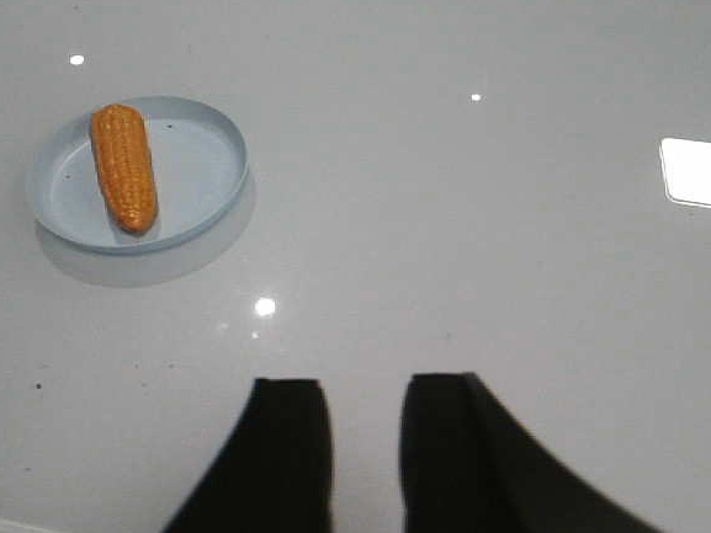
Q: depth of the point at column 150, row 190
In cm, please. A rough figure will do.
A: approx. 49 centimeters
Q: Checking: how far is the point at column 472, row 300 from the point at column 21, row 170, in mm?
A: approx. 409 millimeters
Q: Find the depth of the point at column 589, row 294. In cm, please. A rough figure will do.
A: approx. 47 centimeters
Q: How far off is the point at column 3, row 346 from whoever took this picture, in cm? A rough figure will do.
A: approx. 44 centimeters
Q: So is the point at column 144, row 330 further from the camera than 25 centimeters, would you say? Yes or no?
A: yes
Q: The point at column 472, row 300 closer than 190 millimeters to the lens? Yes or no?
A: no
